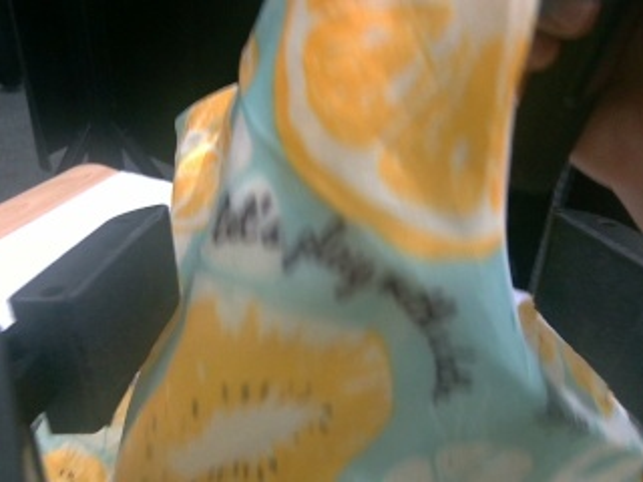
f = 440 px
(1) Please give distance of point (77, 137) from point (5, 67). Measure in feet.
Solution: 3.8 ft
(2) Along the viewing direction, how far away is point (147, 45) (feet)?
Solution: 4.2 ft
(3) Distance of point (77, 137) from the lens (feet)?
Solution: 4.5 ft
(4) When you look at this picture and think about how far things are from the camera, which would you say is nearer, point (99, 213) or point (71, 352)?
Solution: point (71, 352)
